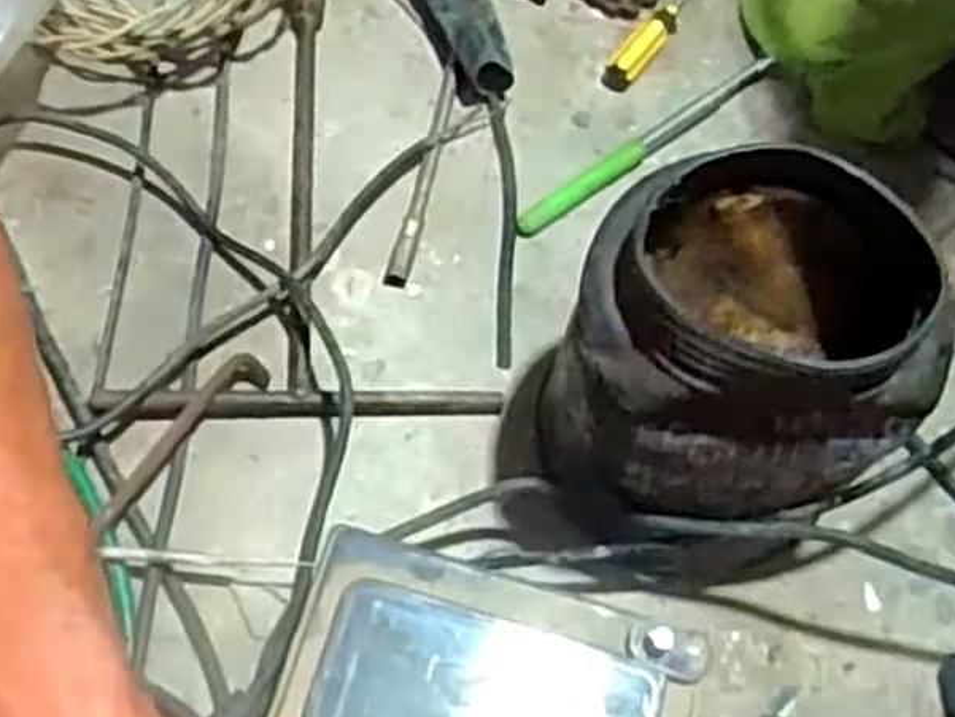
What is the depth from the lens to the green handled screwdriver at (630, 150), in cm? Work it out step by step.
Edges: (517, 231), (773, 61)
True size across the view ≈ 17.5 cm
Size in pixels = √((773 − 517)² + (231 − 61)²) = 307 px
Focal length ≈ 1130 px
Distance = focal length × true size ÷ size in pixels = 1130 × 17.5 ÷ 307 = 64.4 cm
